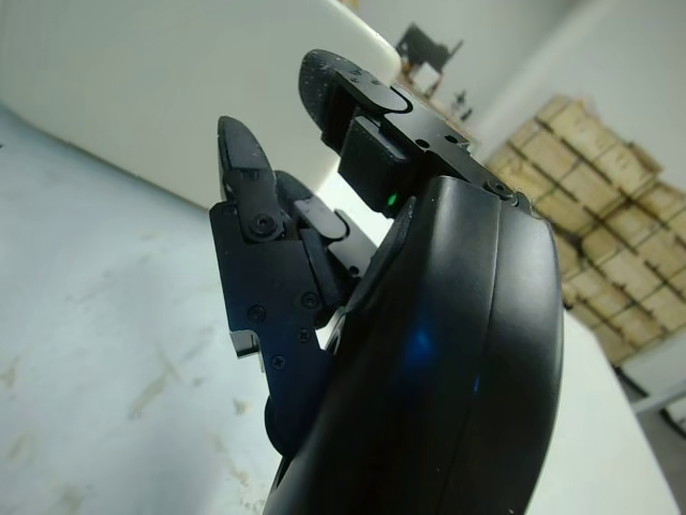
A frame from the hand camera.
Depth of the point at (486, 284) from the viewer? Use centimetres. 5.9 centimetres
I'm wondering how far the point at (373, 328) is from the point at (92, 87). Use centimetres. 22.7 centimetres
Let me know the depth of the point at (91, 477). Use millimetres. 109 millimetres
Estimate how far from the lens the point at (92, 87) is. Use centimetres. 18.8 centimetres
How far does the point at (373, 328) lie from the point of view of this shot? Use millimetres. 58 millimetres
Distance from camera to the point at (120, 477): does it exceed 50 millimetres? Yes
